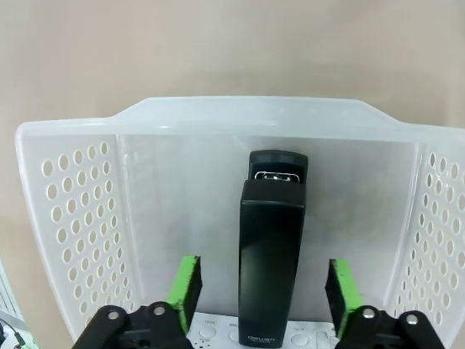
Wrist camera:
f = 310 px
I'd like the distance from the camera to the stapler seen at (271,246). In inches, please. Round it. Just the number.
6
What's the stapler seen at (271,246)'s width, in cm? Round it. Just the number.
3
